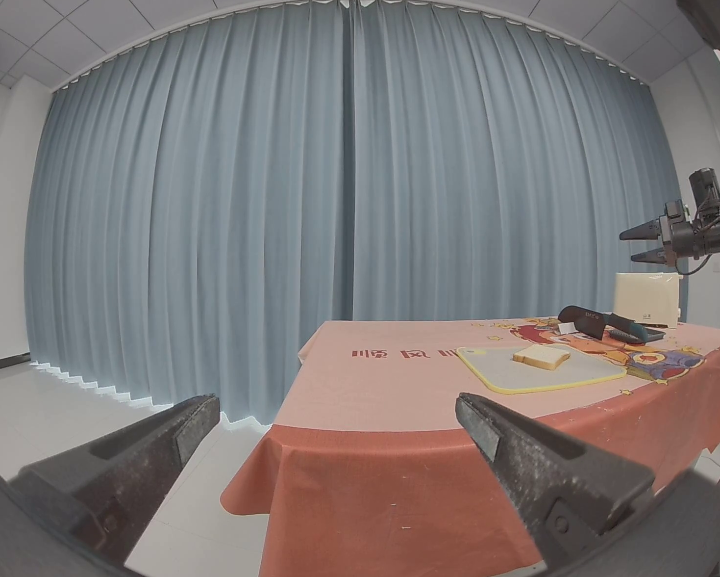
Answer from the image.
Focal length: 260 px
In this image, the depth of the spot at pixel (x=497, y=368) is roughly 38.2 centimeters.
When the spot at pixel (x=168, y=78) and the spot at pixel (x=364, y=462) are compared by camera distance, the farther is the spot at pixel (x=168, y=78).
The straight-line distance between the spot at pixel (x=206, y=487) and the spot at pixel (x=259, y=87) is 211.6 centimeters.
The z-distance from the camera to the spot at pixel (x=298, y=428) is 22.9 centimeters.
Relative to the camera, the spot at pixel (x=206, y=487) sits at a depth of 80.7 centimeters.
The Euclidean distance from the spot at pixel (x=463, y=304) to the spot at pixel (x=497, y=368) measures 99.9 centimeters.
